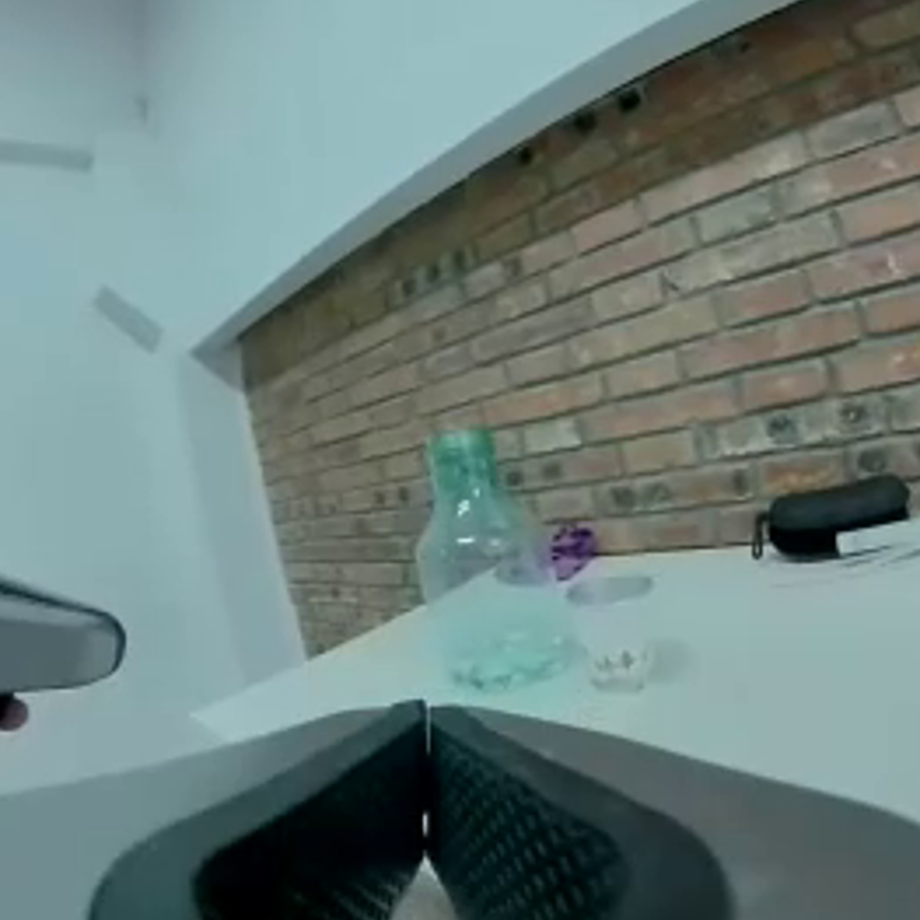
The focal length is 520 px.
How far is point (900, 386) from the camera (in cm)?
50.7
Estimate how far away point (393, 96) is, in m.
0.800
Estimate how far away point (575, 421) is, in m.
0.821
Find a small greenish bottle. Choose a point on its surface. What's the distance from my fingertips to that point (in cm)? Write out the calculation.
Where the fingertips would meet: at (386, 699), depth ≈ 10.7 cm
Small greenish bottle: at (494, 603), depth ≈ 44.0 cm
Ahead = object depth - fingertip depth = 44.0 - 10.7 = 33.3 cm
Right of the fingertips ≈ 7.2 cm
Down from the fingertips ≈ 7.7 cm
Total distance = √(ahead² + right² + down²) = √(33.3² + 7.2² + 7.7²) = 34.9 cm
